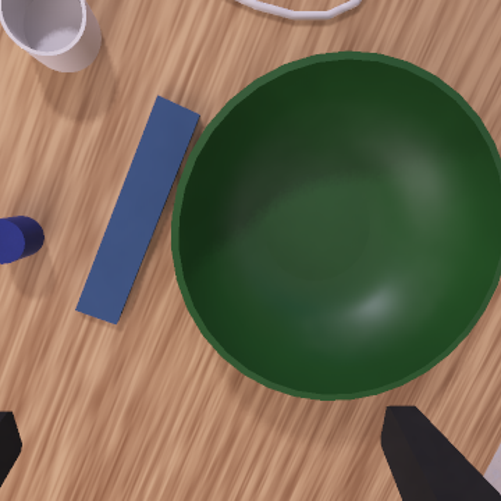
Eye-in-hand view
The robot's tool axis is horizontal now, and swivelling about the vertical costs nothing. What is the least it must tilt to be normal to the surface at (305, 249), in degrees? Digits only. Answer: 90
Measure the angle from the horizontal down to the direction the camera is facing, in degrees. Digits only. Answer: 79
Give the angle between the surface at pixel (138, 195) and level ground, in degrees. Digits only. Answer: 0
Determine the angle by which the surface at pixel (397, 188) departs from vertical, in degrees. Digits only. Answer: 56
